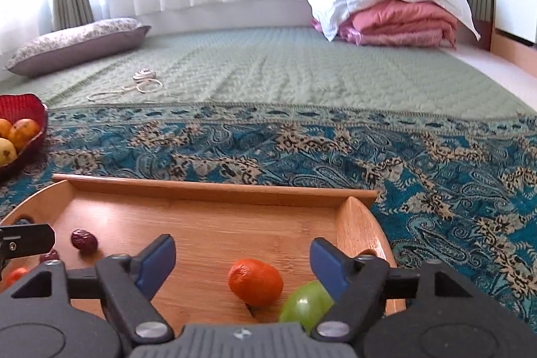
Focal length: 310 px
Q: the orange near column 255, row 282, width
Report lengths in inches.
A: Close to 1.6 in.
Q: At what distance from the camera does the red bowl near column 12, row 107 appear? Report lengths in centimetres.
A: 48.5 cm from the camera.
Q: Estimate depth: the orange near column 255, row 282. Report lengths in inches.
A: I'd say 7.9 in.
